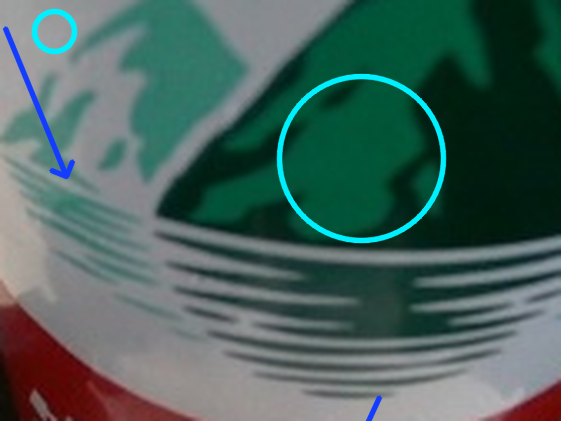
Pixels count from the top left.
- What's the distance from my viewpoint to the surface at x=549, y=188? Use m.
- The surface at x=549, y=188 sits about 0.044 metres away.
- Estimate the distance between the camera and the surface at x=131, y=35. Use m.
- Maybe 0.038 metres.
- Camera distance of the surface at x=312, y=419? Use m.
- Close to 0.052 metres.
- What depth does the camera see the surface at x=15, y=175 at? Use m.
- 0.046 metres or so.
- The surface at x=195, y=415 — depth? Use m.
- Looks like 0.053 metres.
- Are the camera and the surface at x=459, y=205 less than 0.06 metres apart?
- yes
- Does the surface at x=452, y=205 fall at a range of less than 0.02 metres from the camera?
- no
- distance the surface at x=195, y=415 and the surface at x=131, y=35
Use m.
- They're about 0.029 metres apart.
